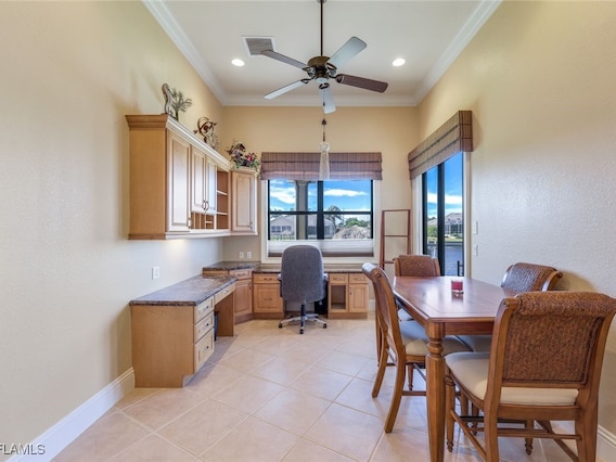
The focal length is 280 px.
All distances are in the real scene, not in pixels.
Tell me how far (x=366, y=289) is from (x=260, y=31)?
11.5 feet

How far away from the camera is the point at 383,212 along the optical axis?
14.8 feet

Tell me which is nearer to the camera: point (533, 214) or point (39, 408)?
point (39, 408)

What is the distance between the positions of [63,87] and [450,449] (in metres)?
3.19

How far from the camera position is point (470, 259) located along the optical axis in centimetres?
286

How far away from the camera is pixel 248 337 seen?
3492 mm

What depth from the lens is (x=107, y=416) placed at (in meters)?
2.01

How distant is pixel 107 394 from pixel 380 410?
78.8 inches

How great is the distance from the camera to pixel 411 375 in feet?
7.10

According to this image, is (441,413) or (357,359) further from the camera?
(357,359)

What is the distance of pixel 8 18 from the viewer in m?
1.45

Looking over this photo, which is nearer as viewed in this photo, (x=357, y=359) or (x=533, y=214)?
(x=533, y=214)

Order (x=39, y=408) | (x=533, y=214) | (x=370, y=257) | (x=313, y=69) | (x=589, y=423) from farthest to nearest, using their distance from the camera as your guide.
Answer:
(x=370, y=257)
(x=313, y=69)
(x=533, y=214)
(x=39, y=408)
(x=589, y=423)

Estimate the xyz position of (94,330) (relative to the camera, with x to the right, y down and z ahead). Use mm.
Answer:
(-1486, 695, 1997)

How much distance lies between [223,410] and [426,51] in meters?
4.24

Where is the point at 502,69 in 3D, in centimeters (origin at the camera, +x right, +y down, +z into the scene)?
(168, -139, 235)

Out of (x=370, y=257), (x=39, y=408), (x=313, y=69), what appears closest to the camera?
(x=39, y=408)

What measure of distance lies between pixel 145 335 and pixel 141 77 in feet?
7.34

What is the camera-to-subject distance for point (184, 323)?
2345 millimetres

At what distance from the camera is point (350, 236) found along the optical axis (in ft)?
15.6

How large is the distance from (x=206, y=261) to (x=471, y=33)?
164 inches

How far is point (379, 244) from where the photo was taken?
463 cm

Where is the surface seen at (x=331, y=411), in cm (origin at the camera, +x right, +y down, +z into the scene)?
(17, 132, 202)
